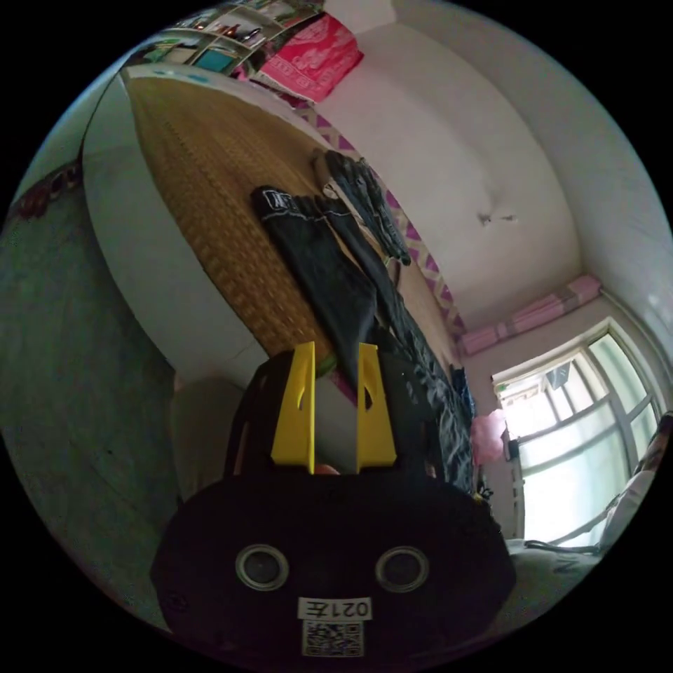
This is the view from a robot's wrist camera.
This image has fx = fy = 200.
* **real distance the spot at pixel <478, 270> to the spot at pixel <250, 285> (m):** 2.513
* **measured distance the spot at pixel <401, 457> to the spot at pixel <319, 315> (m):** 0.191
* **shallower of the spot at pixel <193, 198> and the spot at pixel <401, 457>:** spot at pixel <401, 457>
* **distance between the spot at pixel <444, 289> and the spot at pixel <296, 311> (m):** 2.408
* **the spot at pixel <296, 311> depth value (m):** 0.218
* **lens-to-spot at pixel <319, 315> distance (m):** 0.232
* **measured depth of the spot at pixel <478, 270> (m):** 1.883
